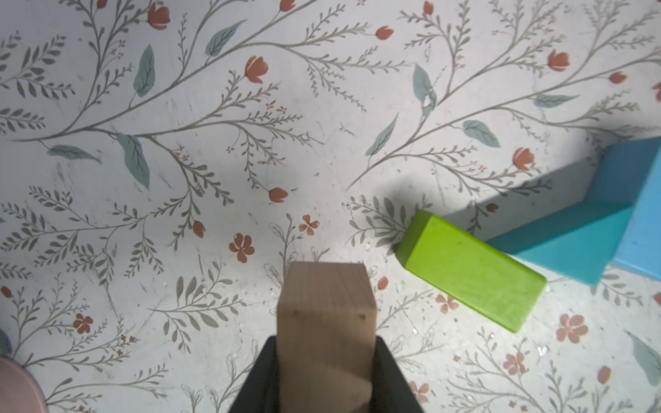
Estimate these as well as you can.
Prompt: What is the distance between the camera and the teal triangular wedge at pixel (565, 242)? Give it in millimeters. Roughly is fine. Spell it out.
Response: One hundred twenty-nine millimetres.

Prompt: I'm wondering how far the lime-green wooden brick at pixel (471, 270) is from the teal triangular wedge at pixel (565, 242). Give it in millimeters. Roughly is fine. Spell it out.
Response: Forty-four millimetres.

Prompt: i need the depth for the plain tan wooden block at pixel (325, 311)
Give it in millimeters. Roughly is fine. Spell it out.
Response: Seventy-nine millimetres.

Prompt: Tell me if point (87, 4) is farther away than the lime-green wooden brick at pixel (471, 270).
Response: Yes.

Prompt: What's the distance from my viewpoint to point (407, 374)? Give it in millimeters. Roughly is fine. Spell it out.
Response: One hundred sixty-seven millimetres.

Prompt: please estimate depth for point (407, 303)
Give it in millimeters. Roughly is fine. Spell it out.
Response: One hundred sixty-four millimetres.

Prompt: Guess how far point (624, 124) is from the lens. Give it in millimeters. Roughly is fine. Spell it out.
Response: One hundred forty-nine millimetres.

